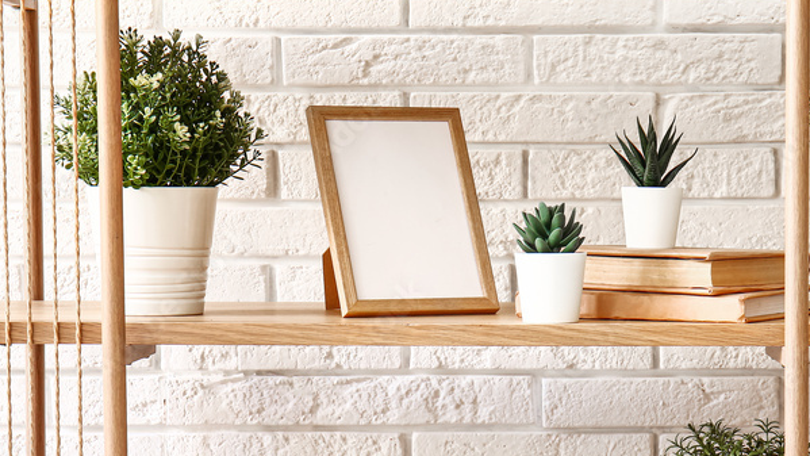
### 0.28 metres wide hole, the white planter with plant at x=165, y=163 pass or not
yes

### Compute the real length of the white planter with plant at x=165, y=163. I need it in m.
about 0.293 metres

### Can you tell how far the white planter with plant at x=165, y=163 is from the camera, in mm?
about 2056 millimetres

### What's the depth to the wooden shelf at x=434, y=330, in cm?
about 198.9 centimetres

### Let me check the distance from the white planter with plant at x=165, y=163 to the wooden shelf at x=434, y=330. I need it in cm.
about 34.4 centimetres

